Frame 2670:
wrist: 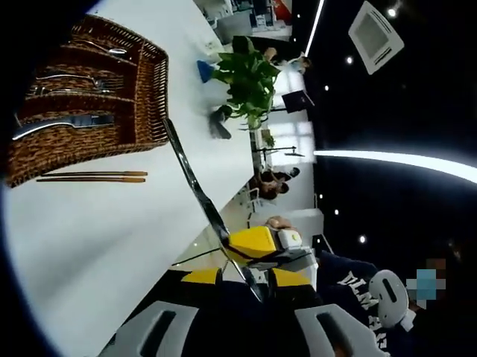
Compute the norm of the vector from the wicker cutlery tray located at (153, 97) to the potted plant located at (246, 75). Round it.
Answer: 0.35 m.
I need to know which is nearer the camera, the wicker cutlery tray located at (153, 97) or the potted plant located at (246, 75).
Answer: The wicker cutlery tray.
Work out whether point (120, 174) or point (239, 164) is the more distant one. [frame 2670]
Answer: Point (239, 164).
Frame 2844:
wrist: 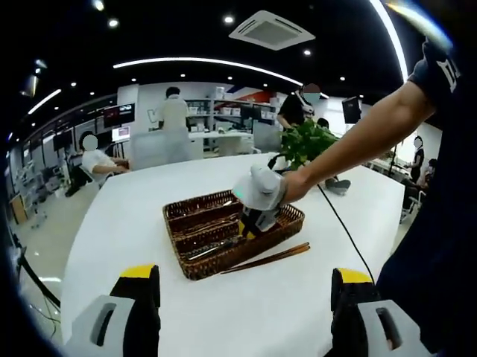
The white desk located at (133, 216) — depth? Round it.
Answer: 0.43 m.
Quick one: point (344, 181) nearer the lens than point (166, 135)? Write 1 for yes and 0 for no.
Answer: 1
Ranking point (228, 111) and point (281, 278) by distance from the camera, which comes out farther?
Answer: Point (228, 111).
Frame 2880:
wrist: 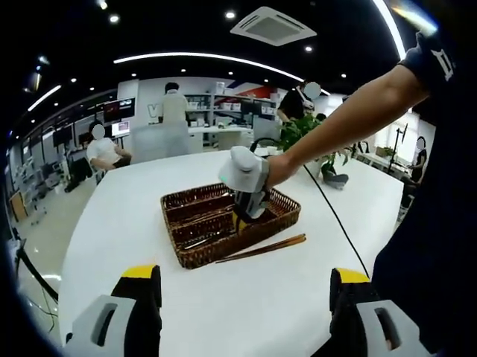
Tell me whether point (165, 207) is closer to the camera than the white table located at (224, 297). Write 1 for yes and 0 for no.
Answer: 0
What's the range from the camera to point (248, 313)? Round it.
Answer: 0.21 m.
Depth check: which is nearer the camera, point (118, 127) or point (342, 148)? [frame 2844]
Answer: Point (342, 148).
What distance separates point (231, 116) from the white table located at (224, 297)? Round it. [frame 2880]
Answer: 4.11 m.
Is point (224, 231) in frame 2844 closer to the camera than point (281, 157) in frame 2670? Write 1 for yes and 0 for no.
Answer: 1
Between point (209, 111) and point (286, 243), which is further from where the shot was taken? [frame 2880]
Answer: Point (209, 111).
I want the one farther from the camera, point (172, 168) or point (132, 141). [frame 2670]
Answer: Point (172, 168).
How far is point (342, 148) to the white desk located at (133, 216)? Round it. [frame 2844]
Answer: 0.61 m.
